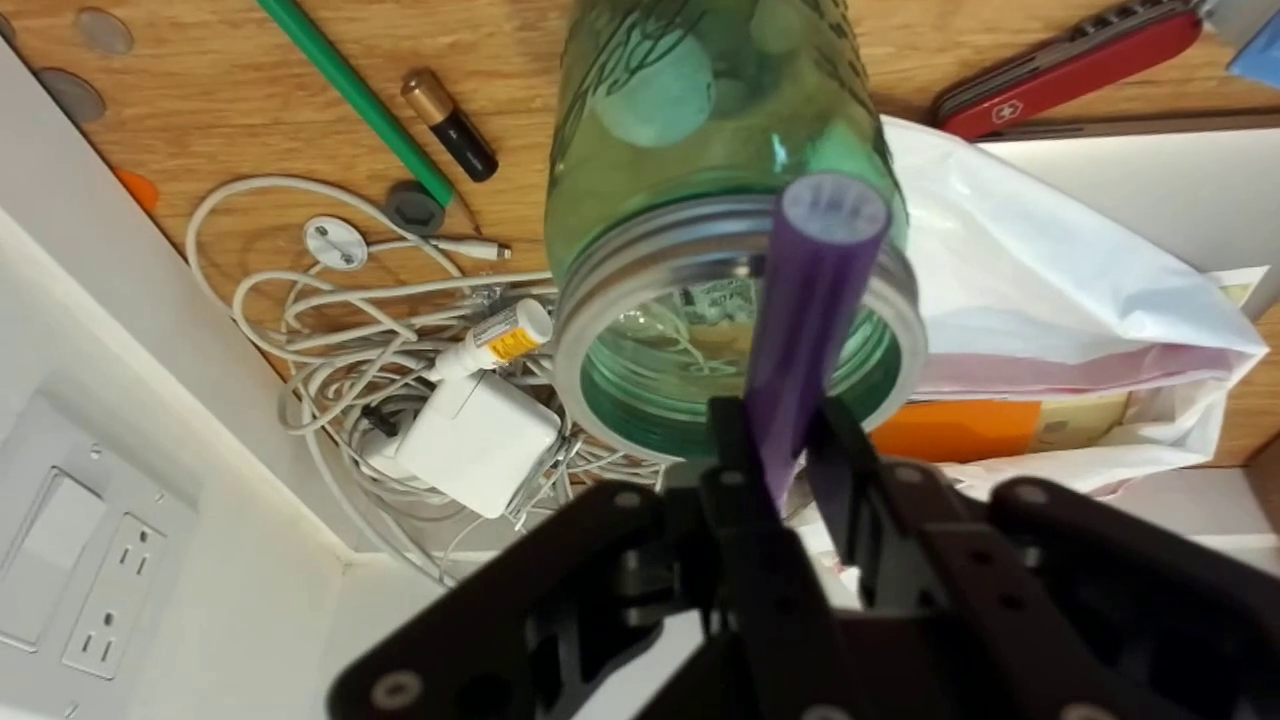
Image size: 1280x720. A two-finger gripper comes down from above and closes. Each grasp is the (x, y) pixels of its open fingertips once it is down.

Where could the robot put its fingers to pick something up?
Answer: [[420, 138], [488, 106]]

